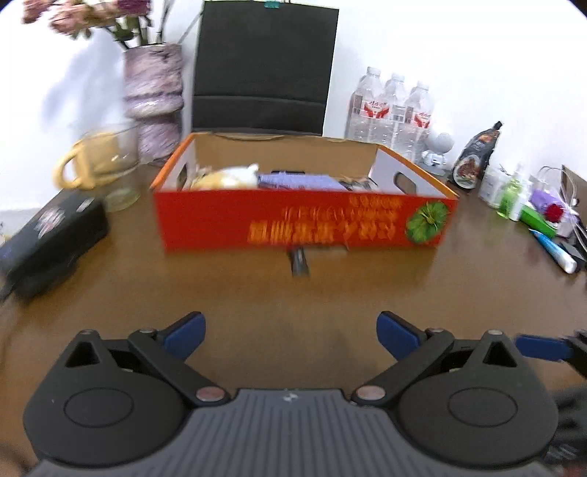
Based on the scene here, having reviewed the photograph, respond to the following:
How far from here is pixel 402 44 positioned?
480mm

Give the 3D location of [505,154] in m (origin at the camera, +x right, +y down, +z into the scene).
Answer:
(0.695, -0.301, 0.652)

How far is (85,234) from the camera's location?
232mm

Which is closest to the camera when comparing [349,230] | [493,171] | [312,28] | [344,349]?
[344,349]

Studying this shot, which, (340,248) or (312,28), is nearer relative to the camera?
(340,248)

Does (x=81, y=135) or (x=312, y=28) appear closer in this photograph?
(x=312, y=28)

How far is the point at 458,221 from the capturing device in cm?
39.9

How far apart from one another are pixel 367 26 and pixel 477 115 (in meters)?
0.400

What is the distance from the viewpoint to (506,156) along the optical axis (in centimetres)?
65.5

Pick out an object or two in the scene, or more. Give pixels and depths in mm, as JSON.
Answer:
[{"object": "red box", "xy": [305, 220], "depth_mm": 259}]

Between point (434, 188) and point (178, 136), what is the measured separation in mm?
499

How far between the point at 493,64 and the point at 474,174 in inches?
15.02

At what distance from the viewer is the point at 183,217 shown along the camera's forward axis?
0.766 ft

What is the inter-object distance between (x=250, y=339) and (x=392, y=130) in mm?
580

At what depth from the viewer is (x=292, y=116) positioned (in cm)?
47.8

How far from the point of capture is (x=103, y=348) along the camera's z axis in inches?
2.76

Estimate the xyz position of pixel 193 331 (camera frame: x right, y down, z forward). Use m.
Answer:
(-0.048, 0.041, 0.124)

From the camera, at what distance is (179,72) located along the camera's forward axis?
43.2 centimetres
